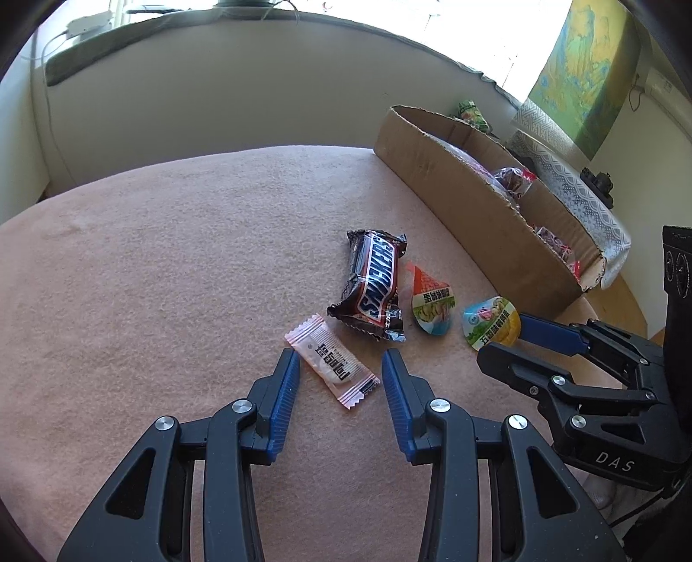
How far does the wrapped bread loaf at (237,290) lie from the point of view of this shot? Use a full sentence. I don't see the wrapped bread loaf anywhere in the frame.
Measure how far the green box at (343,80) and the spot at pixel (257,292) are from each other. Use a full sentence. I can't spot any green box.
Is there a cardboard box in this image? yes
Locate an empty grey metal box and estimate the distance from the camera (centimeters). I don't see any empty grey metal box in this image.
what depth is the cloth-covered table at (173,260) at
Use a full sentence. The distance from the camera to the cloth-covered table at (173,260) is 14.0 cm.
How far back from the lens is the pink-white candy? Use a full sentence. The camera is separated from the pink-white candy by 12.7 cm.
